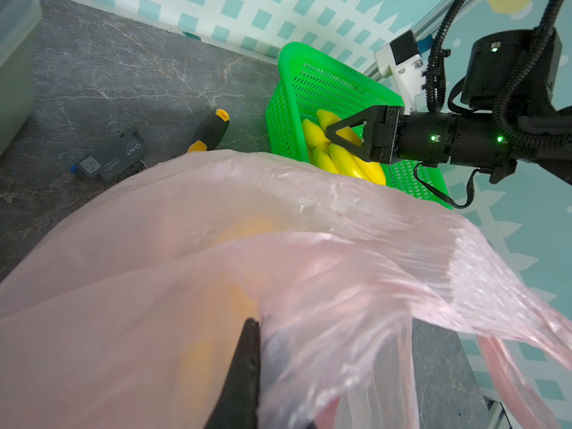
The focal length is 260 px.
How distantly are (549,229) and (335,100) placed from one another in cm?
43.5

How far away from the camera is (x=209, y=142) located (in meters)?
0.31

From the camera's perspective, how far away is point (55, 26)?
25.3 cm

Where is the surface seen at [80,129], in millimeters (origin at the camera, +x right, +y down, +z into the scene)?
(-215, -83, 241)

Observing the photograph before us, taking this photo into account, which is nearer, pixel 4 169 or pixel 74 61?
pixel 4 169

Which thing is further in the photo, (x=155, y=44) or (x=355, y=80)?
(x=355, y=80)

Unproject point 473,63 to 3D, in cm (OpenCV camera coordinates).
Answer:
(19.3, -14.8, 28.3)

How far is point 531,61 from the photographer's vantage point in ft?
0.81

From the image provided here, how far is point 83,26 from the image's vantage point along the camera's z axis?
274mm

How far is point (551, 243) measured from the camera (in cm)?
51.2

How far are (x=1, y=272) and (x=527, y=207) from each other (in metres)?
0.76

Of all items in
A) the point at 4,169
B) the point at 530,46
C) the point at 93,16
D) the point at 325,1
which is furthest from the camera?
the point at 325,1

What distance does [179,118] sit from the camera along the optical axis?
1.051ft

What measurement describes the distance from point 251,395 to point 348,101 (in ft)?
1.72

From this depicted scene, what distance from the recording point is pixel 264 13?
43.5cm

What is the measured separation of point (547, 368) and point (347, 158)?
1.776ft

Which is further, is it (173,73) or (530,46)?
(173,73)

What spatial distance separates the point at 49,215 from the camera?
0.21m

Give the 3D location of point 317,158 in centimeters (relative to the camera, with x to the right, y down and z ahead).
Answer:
(4.2, -7.5, 36.7)

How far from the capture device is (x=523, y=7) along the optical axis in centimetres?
50.2

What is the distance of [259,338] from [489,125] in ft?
1.06

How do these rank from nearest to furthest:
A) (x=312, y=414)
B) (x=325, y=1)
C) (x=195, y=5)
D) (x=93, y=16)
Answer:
(x=312, y=414), (x=93, y=16), (x=195, y=5), (x=325, y=1)

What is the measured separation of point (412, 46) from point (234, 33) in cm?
30.3
